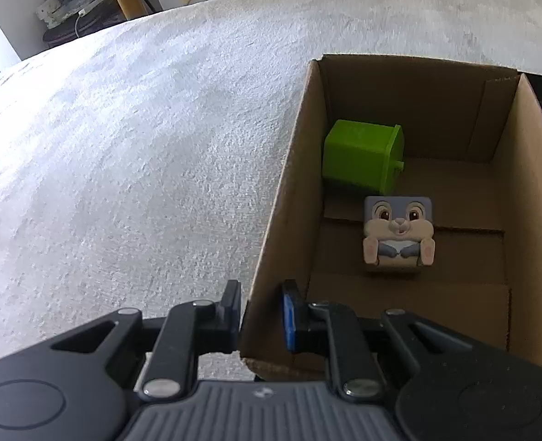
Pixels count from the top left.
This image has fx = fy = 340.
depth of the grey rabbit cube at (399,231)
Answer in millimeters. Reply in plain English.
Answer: 179 mm from the camera.
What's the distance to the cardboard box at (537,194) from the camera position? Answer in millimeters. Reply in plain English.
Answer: It's roughly 146 mm from the lens.
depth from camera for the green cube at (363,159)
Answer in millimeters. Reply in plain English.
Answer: It's roughly 205 mm from the lens.
